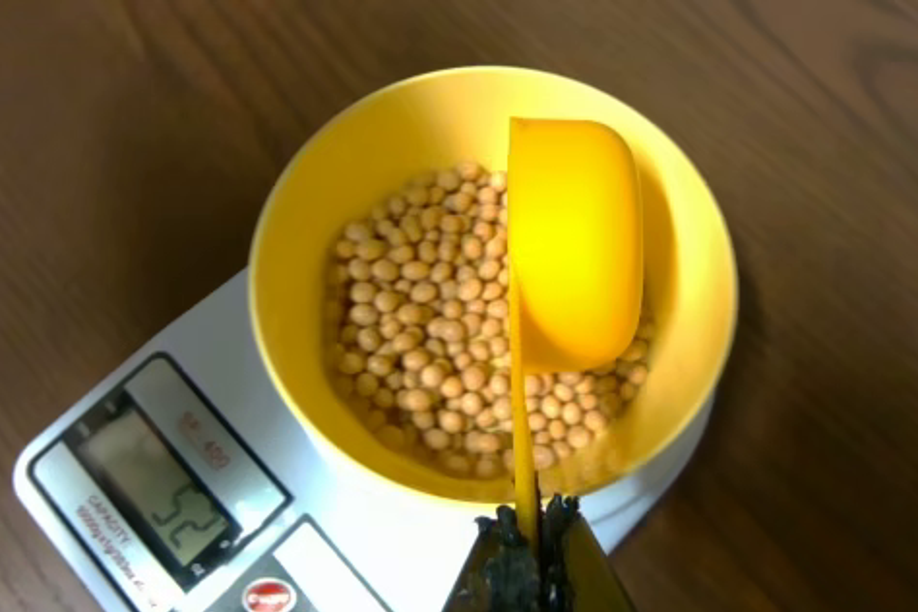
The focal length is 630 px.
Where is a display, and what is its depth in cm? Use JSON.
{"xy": [124, 448], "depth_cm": 19.5}
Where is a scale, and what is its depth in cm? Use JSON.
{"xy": [266, 568], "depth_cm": 18.6}
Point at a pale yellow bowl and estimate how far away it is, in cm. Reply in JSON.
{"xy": [430, 122], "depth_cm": 17.8}
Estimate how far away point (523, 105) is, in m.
0.178
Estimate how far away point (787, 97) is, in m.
0.287
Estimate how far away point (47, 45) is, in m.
0.265
